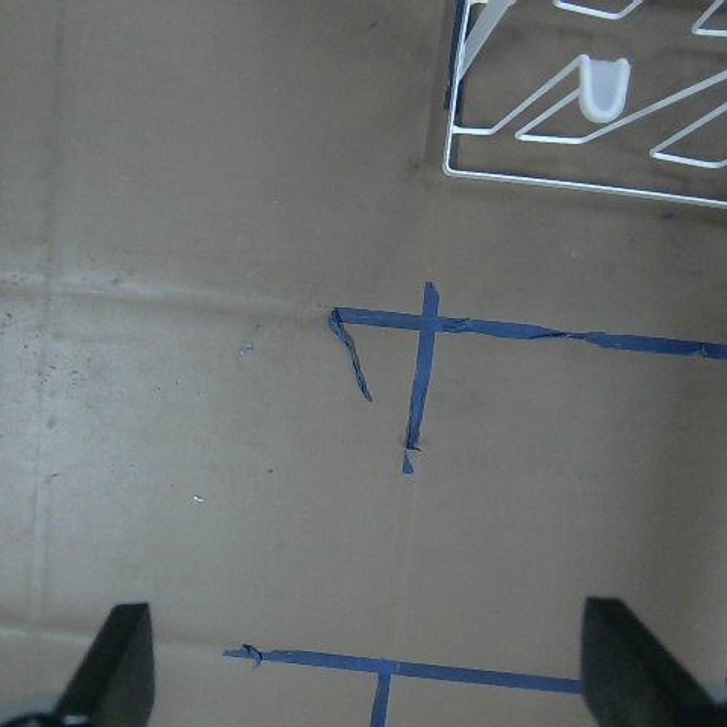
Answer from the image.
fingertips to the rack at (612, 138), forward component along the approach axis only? around 29.9 centimeters
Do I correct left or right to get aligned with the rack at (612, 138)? right
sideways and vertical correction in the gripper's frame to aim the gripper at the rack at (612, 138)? right 17.8 centimeters / up 17.4 centimeters
